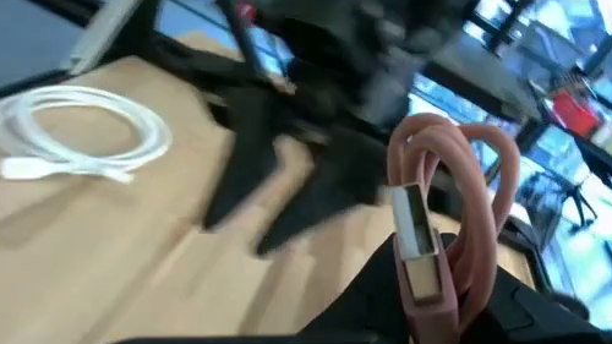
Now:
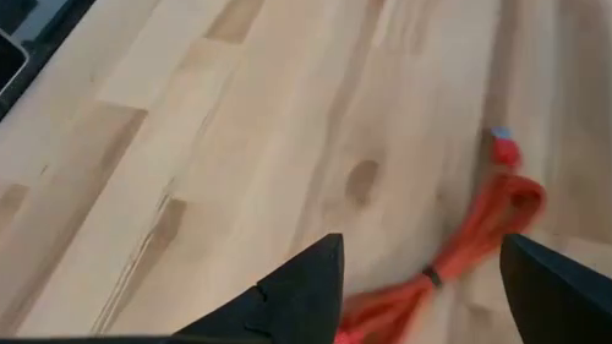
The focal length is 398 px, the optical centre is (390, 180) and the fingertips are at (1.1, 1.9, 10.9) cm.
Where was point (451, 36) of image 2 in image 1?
[219, 290]
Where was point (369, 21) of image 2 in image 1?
[155, 260]
